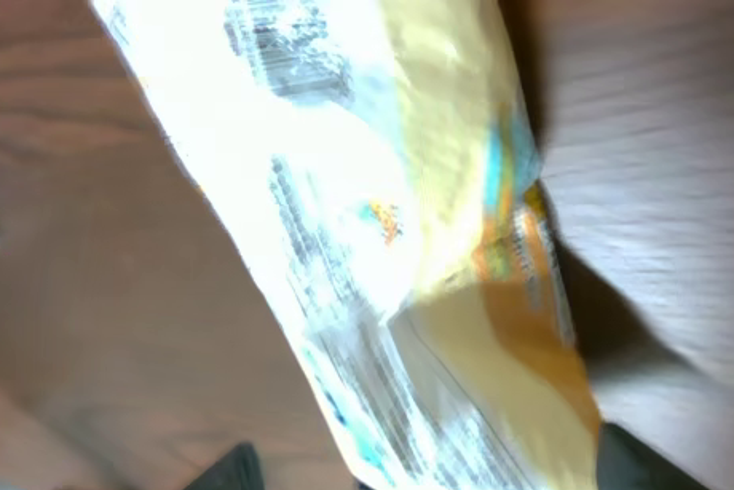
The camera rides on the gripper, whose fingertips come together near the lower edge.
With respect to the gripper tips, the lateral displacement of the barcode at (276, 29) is 3 cm to the left.
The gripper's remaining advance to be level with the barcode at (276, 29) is 4 cm.
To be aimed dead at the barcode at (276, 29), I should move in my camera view up.
